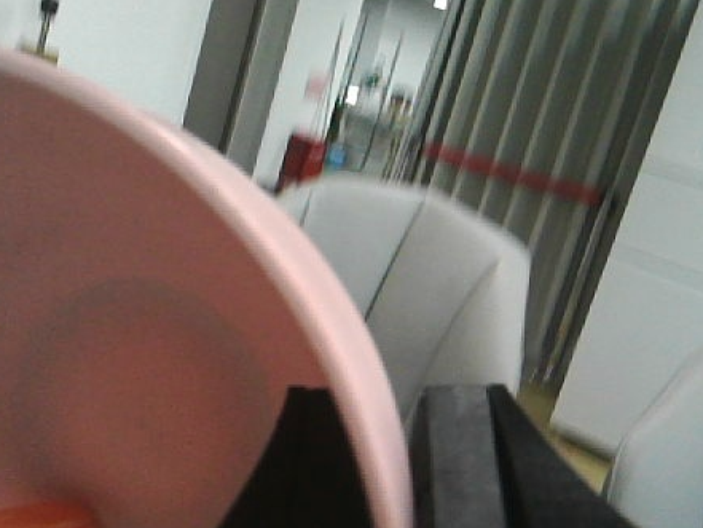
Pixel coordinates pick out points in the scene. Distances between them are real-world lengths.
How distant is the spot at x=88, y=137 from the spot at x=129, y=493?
~7.7 centimeters.
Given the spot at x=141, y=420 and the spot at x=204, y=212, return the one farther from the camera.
The spot at x=141, y=420.
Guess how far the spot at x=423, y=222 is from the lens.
~109.1 centimeters.
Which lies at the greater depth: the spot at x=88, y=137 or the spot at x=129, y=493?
The spot at x=129, y=493.
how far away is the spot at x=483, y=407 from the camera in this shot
~10.8 centimeters.
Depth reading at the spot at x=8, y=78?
~11.1 centimeters.
